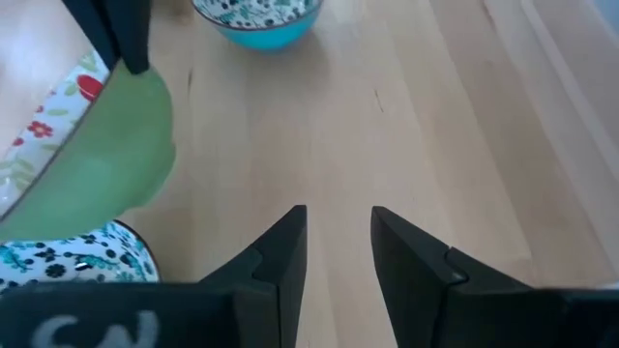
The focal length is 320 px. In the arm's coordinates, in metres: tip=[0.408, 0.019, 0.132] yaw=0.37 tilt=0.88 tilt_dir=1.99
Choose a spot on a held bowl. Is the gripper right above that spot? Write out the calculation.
Held bowl: at (97, 165)
Going straight down, the gripper lands at: (332, 289)
Offset right in the image ~ -0.094 m
Offset up in the image ~ 0.026 m
Image right, in the arm's axes = (cos(yaw), sin(yaw)) = (cos(0.37), sin(0.37)) = (0.932, 0.362)
Image up, in the arm's axes = (-sin(yaw), cos(yaw)) = (-0.362, 0.932)
Move = offset right * image right + offset up * image up = -0.094 * (0.932, 0.362) + 0.026 * (-0.362, 0.932) = (-0.097, -0.010) m
Goal = tip + move = (0.408, 0.019) + (-0.097, -0.010) = (0.311, 0.009) m
Length of the move = sqrt((-0.097)**2 + (-0.010)**2) = 0.098 m
Lined up (within 0.02 m)? 0.098 >= 0.02, so no
